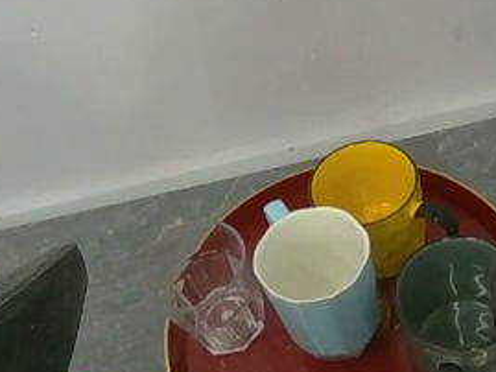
Can you estimate how wide the blue mug actually is (cm)? Around 8.2 cm, I'd say.
distance camera the yellow cup
(Unit: cm) That's 60.2 cm.
What depth does the camera see the blue mug at (cm)? Roughly 50.7 cm from the viewpoint.
